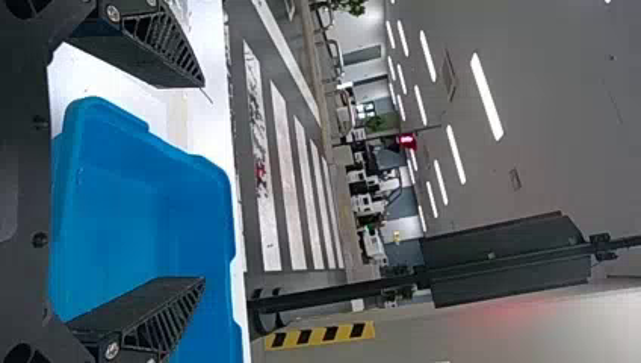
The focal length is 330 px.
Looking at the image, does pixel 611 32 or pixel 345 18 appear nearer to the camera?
pixel 611 32

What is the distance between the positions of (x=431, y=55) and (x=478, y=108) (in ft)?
7.660

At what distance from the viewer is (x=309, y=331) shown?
2.315 meters

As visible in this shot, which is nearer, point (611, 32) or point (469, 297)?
point (469, 297)

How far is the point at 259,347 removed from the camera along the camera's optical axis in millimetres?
2240

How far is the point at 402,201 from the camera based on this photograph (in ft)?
35.593

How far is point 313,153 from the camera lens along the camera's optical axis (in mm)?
5756

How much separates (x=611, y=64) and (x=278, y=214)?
289.7 centimetres

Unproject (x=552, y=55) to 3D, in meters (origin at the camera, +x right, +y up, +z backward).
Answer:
(2.018, 1.111, -2.895)

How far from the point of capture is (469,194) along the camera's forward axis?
6277 mm

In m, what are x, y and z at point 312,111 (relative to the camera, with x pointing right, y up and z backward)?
(-0.271, 1.382, -6.599)

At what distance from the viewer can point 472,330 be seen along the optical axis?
2.087 metres

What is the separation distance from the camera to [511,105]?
385.8 centimetres

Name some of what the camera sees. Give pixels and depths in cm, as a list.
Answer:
- blue bin [189, 182]: 42.8 cm

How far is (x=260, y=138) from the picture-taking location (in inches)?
125.93

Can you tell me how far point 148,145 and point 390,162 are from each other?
1005.9 centimetres

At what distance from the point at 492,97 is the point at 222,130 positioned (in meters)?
4.514

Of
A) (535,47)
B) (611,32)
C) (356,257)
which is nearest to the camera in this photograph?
(611,32)
